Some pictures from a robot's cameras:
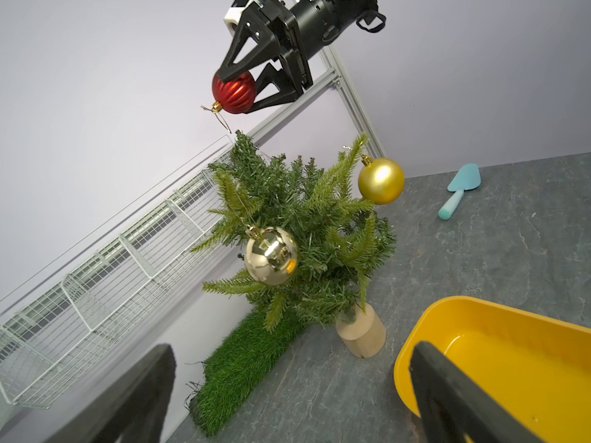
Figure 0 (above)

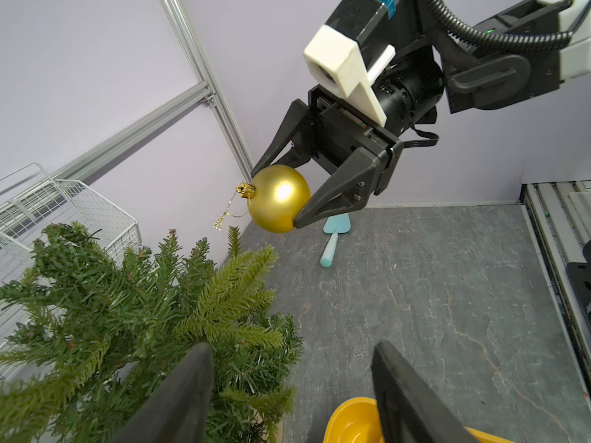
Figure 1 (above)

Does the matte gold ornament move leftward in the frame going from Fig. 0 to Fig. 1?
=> yes
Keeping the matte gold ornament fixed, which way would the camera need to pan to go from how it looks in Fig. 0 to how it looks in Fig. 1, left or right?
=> right
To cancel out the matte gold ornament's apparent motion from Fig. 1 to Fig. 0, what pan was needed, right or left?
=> right
